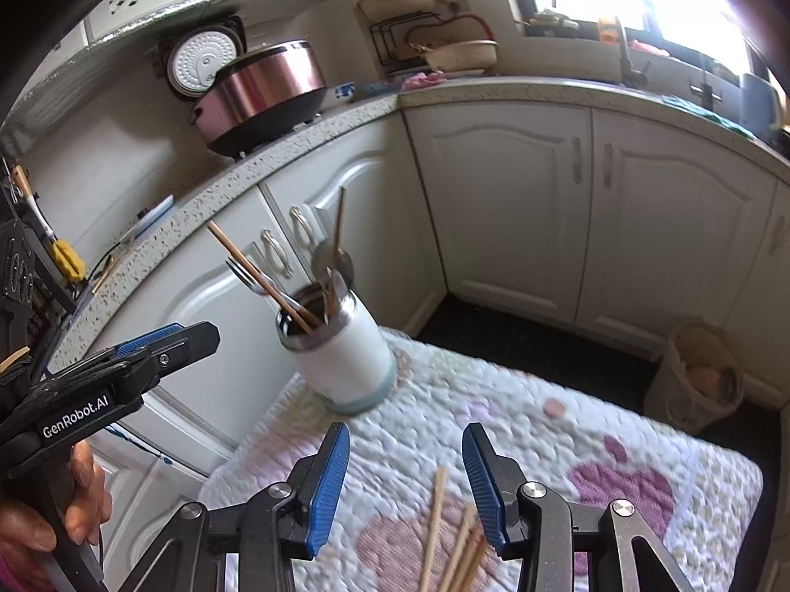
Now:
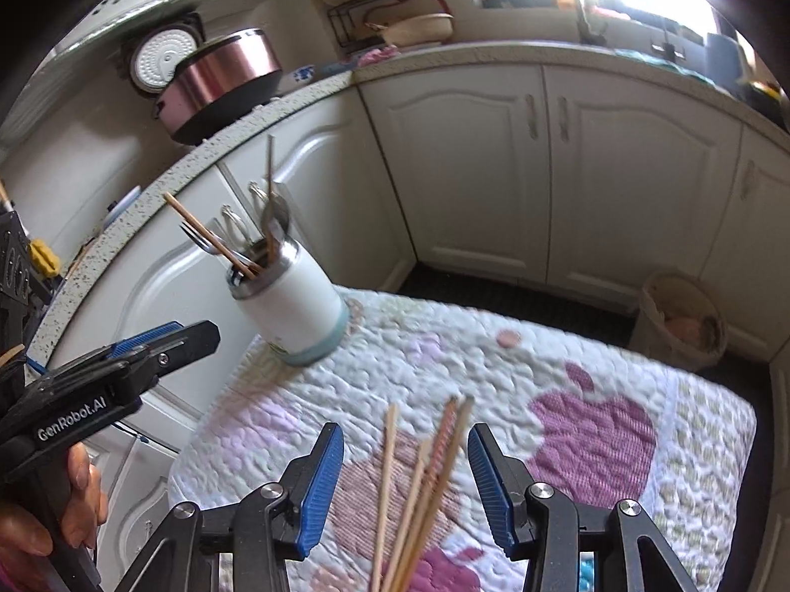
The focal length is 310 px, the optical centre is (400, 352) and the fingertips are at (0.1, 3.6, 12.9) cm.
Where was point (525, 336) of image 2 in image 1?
[569, 406]
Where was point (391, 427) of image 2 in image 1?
[440, 489]
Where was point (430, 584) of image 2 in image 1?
out of view
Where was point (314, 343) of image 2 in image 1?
[363, 395]
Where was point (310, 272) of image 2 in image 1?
[364, 325]
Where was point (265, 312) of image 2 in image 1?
[316, 365]
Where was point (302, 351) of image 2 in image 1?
[350, 403]
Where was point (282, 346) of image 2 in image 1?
[330, 396]
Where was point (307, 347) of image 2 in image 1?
[355, 399]
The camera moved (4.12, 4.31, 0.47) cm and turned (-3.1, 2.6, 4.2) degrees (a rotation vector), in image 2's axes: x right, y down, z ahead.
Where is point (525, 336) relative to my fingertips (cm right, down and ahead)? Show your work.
Match in image 1: (569, 406)
Lens distortion: too large to triangulate
Estimated depth ≈ 28.2 cm
Right of the camera ≈ 12.0 cm
Down from the camera ≈ -1.5 cm
Offset = (right, down, depth) - fingertips = (12.0, -1.5, 28.2) - (0.1, 3.6, 12.9) = (11.9, -5.1, 15.3) cm
If I closed now, would that point be between the fingertips? no
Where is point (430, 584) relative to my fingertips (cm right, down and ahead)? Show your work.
Match in image 1: out of view, so can't triangulate
Estimated depth ≈ 18.9 cm
Right of the camera ≈ 2.3 cm
Down from the camera ≈ 17.9 cm
Offset = (right, down, depth) - fingertips = (2.3, 17.9, 18.9) - (0.1, 3.6, 12.9) = (2.2, 14.3, 6.0) cm
If I closed now, would that point be between the fingertips? no
